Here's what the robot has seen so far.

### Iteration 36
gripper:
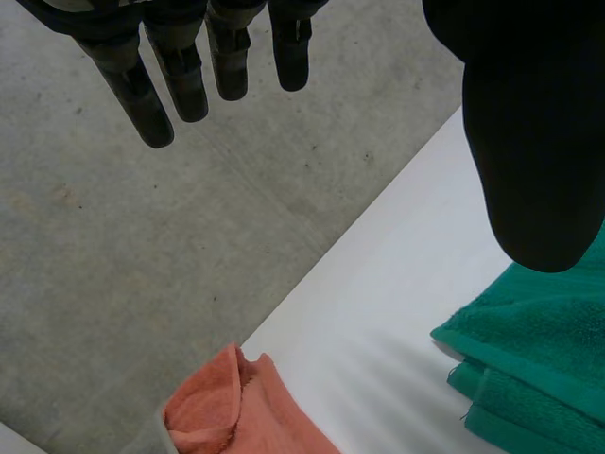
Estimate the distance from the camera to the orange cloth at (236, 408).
roughly 41 cm
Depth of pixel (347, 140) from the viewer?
roughly 77 cm
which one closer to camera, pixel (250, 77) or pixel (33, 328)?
pixel (33, 328)

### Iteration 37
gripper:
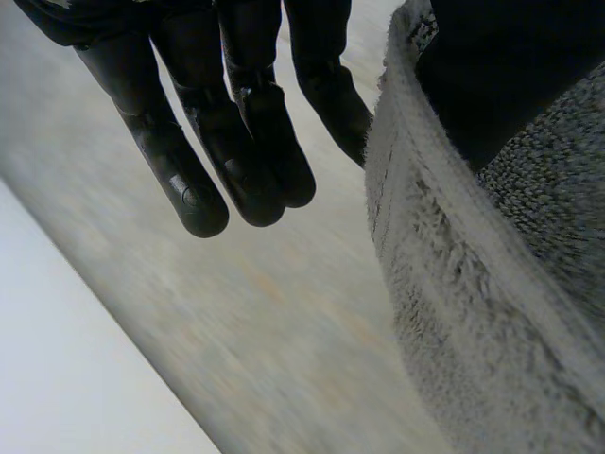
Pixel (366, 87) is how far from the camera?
roughly 58 cm
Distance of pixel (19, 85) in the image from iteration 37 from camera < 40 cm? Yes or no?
no

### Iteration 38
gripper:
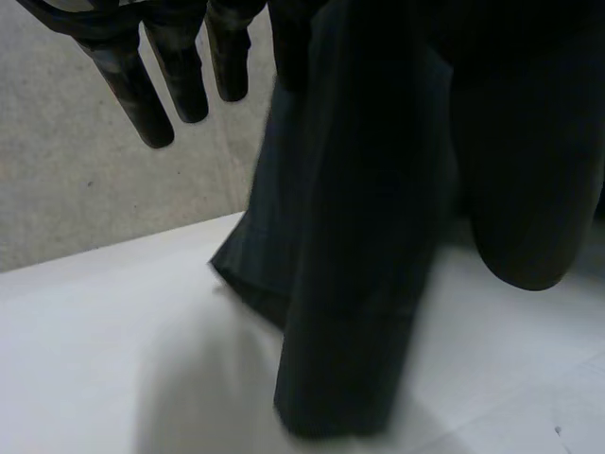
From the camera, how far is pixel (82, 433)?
roughly 18 cm
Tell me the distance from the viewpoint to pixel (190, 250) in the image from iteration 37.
roughly 62 cm
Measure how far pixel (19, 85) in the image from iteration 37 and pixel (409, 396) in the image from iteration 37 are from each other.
roughly 101 cm
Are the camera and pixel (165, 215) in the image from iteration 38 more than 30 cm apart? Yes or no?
yes
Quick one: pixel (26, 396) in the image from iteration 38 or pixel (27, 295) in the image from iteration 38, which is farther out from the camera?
pixel (27, 295) in the image from iteration 38
